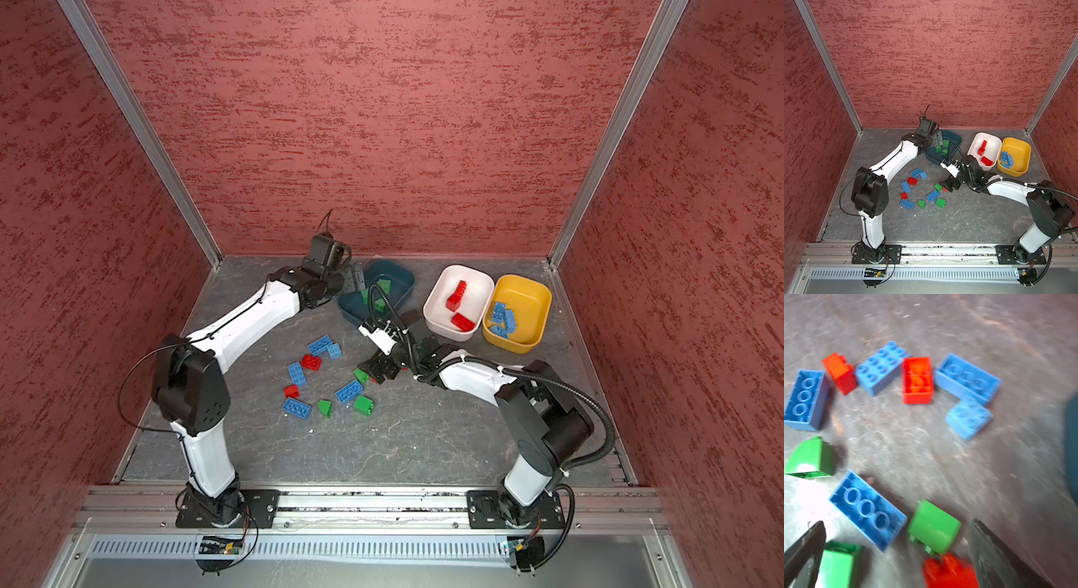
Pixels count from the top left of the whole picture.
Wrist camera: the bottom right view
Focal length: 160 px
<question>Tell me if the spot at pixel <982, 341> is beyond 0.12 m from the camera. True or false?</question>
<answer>True.</answer>
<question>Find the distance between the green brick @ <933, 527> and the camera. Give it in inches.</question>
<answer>5 in.</answer>
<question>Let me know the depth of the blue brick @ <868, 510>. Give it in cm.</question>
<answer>14 cm.</answer>
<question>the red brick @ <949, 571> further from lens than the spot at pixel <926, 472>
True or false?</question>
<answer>False.</answer>
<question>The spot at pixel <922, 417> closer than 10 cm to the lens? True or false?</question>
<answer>False.</answer>
